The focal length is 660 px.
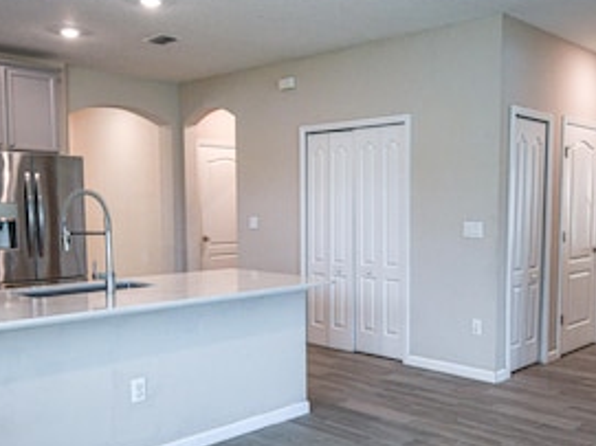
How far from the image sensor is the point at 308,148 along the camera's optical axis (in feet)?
20.5

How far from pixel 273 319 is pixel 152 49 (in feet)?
9.98

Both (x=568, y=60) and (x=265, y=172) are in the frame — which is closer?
(x=568, y=60)

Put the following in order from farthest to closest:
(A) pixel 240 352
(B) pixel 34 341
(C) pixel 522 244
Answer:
(C) pixel 522 244, (A) pixel 240 352, (B) pixel 34 341

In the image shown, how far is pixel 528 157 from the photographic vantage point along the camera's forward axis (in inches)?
203

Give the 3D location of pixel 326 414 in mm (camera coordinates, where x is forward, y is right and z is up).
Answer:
(4223, 196, -1243)

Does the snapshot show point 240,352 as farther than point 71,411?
Yes

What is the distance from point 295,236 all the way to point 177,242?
1.89 m

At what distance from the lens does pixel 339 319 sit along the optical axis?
6.09 m

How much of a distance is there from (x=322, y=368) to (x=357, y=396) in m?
0.86

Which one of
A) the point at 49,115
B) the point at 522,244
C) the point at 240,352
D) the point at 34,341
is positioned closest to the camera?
the point at 34,341

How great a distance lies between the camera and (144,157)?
321 inches

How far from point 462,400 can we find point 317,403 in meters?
1.00

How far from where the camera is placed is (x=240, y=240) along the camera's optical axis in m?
7.02

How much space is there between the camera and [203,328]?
12.2 feet

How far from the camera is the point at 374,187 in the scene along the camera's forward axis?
5.69 metres

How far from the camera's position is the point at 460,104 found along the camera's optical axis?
198 inches

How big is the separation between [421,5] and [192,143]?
145 inches

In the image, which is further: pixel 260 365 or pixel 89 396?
pixel 260 365

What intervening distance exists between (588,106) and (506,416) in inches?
126

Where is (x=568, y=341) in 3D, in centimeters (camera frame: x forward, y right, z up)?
(579, 247, -108)

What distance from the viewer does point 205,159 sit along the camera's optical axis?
782 cm

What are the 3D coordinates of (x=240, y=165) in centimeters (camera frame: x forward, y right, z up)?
(694, -56, 58)
